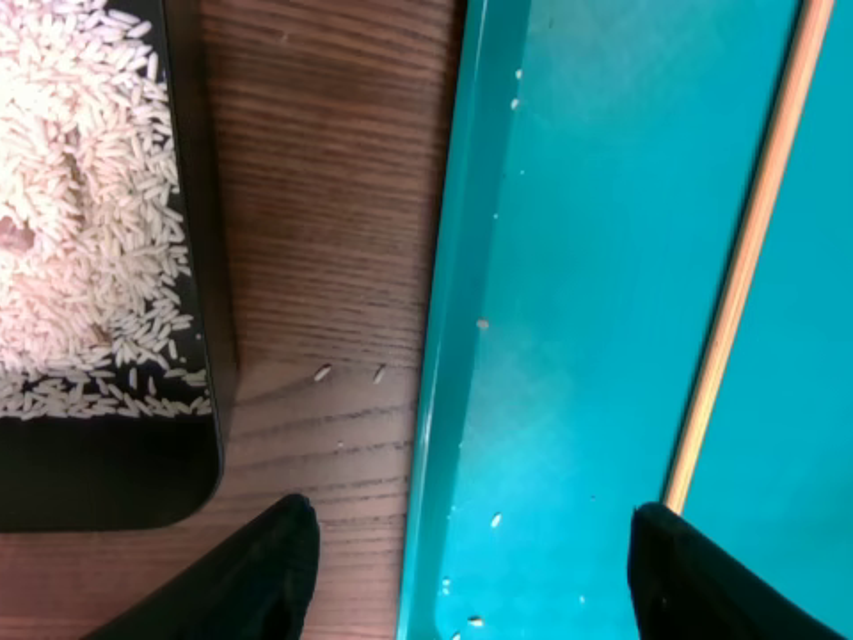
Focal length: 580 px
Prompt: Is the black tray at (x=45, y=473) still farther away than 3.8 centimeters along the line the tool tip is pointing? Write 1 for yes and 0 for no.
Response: 1

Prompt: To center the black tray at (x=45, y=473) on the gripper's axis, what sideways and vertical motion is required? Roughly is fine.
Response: left 13 centimeters, down 4 centimeters

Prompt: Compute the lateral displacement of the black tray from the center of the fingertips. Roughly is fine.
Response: left 13 centimeters

